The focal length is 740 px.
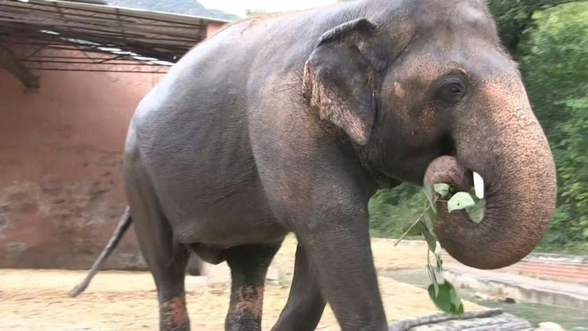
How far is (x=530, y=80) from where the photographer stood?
1265cm

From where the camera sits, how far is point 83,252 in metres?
11.1

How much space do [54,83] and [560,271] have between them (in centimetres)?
747

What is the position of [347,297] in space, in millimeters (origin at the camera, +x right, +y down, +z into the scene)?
(168, 408, 2312)

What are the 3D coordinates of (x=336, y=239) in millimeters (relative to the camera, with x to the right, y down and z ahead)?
(133, 231, 2322)

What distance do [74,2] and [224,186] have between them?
6367 mm

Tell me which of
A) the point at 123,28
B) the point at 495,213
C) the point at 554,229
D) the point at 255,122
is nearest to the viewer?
the point at 495,213

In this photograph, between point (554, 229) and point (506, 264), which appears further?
point (554, 229)

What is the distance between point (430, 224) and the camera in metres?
2.53

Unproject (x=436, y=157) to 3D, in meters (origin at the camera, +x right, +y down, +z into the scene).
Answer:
(0.44, -0.02, 2.28)

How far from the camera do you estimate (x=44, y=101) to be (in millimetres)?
10922

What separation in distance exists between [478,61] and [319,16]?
68 cm

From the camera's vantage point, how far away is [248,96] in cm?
274

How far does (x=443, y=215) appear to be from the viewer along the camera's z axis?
2.22m

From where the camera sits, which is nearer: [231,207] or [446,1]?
[446,1]

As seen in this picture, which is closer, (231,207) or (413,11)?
(413,11)

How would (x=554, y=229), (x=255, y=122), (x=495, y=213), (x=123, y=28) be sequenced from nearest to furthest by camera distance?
(x=495, y=213)
(x=255, y=122)
(x=123, y=28)
(x=554, y=229)

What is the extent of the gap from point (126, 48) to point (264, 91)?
8097mm

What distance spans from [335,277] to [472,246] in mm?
440

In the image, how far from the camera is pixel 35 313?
6.96 meters

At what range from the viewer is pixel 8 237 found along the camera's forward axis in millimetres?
10680

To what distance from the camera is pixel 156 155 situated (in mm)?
3230

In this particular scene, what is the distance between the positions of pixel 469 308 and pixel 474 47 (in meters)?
4.06
